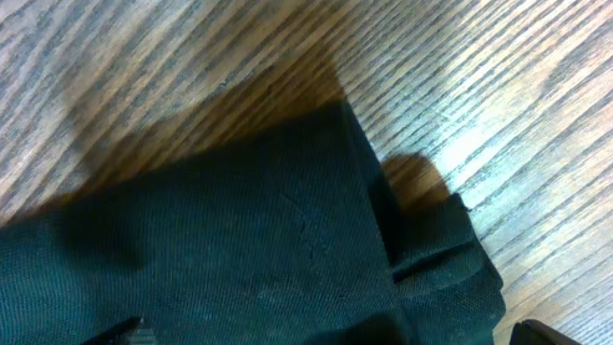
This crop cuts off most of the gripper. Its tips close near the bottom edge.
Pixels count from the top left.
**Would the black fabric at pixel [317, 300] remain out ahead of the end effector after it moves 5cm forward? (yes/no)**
no

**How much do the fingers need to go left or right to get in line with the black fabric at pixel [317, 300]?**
0.4cm left

